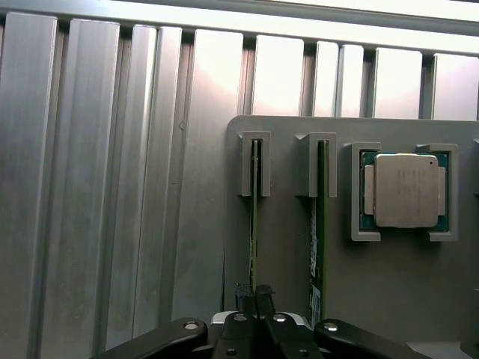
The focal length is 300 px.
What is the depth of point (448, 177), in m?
0.174
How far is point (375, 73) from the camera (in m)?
0.193
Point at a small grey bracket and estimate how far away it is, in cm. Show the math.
Position in the image: (308, 143)
Edge pixels: (317, 132), (317, 195)
Apparent size = 195 − 132 = 63 px
Physical size ≈ 3.4 cm
Depth = focal length × physical size ÷ apparent size = 300 × 3.4 ÷ 63 = 16.2 cm
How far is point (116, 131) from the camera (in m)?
0.186
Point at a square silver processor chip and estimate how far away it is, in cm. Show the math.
Position in the image: (406, 182)
Edge pixels: (406, 154), (406, 227)
Apparent size = 227 − 154 = 73 px
Physical size ≈ 4.3 cm
Depth = focal length × physical size ÷ apparent size = 300 × 4.3 ÷ 73 = 17.7 cm
